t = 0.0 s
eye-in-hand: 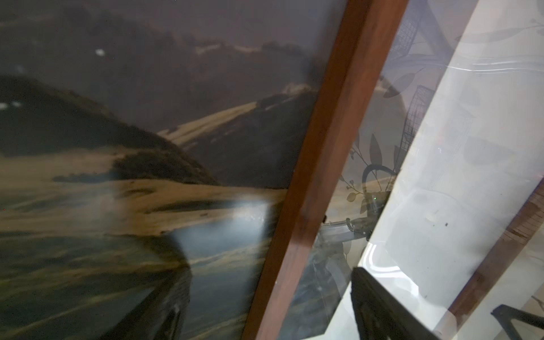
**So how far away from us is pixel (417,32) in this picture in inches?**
~3.7 inches

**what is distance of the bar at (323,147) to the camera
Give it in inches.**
~3.4 inches

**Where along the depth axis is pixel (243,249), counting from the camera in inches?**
~4.1 inches

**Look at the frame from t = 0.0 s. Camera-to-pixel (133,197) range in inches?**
~3.0 inches

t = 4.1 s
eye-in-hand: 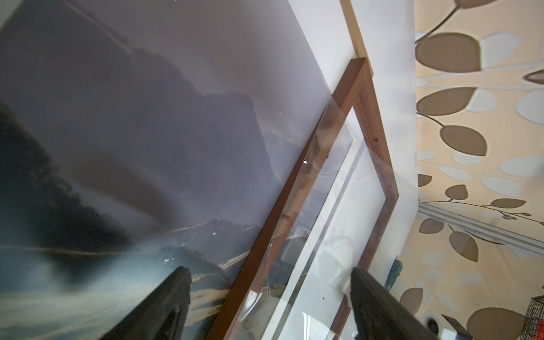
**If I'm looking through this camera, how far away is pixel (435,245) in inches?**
~28.6 inches

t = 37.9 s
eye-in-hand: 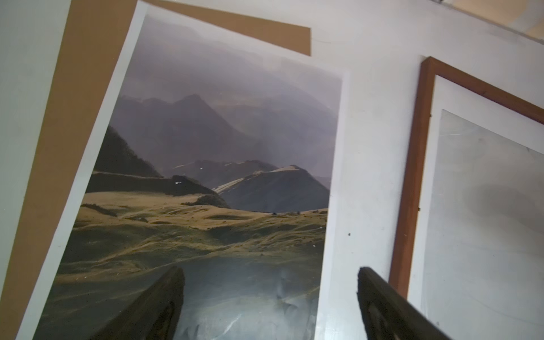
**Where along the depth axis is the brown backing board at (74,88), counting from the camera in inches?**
~8.5 inches

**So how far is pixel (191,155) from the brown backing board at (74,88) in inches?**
~5.9 inches

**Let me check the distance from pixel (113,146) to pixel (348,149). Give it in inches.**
~11.4 inches

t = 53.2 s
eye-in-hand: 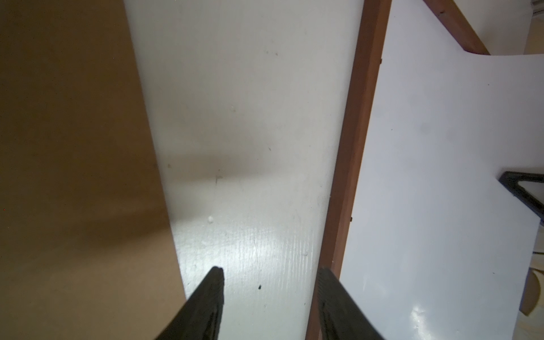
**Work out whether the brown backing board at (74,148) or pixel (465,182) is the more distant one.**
pixel (465,182)

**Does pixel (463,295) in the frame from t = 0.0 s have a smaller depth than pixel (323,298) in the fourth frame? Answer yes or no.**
no

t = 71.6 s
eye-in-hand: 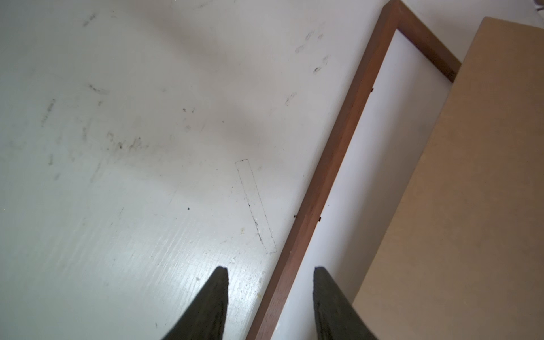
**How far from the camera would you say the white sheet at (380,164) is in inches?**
~8.5 inches

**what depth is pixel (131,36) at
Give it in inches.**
~5.6 inches

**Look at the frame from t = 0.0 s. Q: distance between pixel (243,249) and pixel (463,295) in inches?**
~13.8 inches

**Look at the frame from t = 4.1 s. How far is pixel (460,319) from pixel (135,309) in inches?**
~37.2 inches

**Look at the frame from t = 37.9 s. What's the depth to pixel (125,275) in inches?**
~7.7 inches

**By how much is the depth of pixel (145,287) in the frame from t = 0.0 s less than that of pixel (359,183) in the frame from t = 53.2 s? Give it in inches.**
4.1 inches

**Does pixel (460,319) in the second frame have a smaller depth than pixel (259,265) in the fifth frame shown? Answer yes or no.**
no

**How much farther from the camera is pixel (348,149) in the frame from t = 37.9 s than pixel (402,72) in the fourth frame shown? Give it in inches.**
2.3 inches

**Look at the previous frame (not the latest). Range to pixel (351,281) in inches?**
~8.5 inches

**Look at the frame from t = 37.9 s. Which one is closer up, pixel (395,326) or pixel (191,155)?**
pixel (395,326)

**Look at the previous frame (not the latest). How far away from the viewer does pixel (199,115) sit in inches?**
~4.3 inches

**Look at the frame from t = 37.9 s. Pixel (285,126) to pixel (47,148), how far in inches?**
~10.5 inches

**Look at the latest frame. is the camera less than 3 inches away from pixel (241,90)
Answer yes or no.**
no

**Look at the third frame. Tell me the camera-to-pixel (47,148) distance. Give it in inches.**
~8.0 inches

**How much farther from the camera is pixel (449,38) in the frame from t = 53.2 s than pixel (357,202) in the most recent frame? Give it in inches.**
1.3 inches

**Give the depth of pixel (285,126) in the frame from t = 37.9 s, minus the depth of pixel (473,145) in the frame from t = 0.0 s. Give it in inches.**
4.1 inches

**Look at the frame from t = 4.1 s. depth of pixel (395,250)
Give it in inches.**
~24.8 inches

